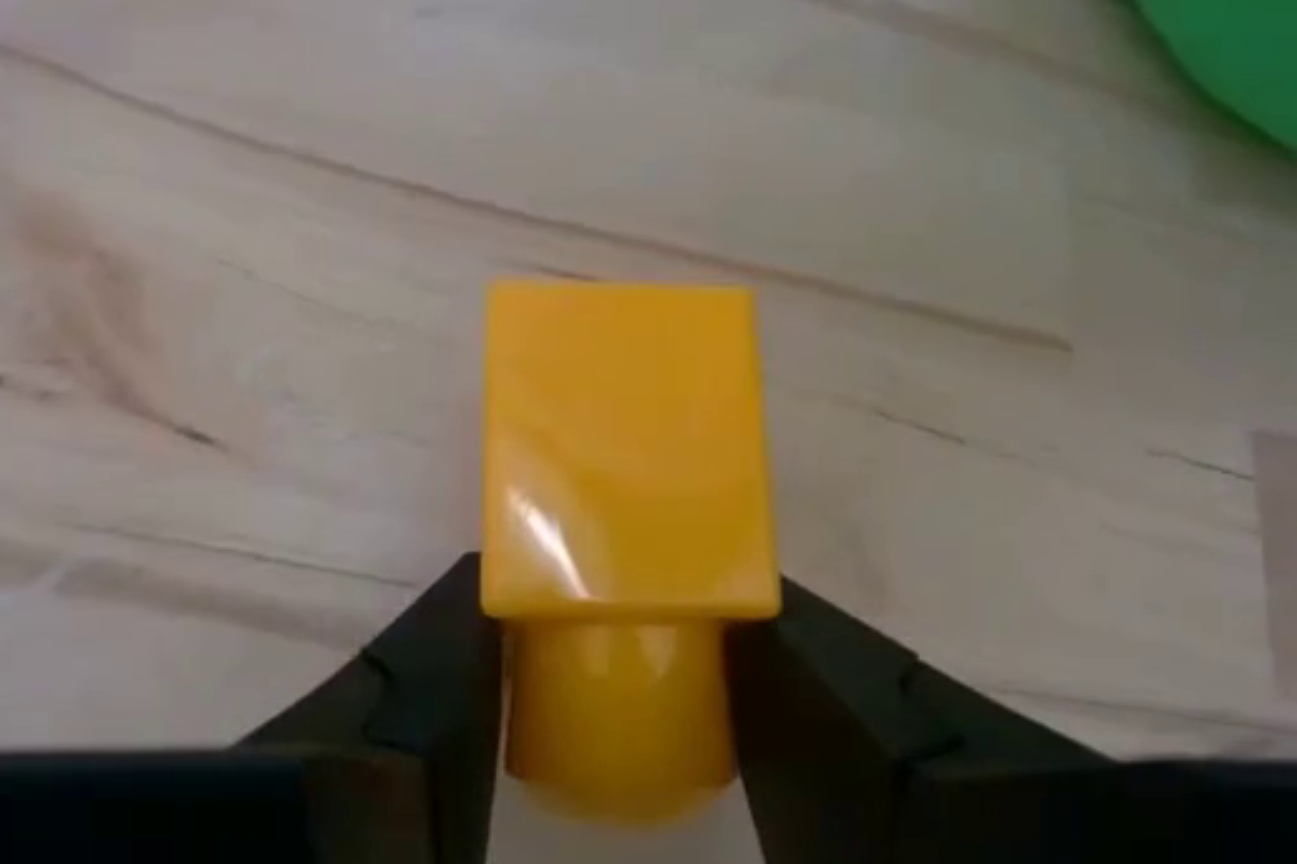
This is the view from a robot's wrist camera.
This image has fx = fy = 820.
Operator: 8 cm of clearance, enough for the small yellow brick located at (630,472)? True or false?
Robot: True
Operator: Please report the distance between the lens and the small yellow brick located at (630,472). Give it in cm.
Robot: 9.1 cm
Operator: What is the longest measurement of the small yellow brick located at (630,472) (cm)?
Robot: 6.1 cm
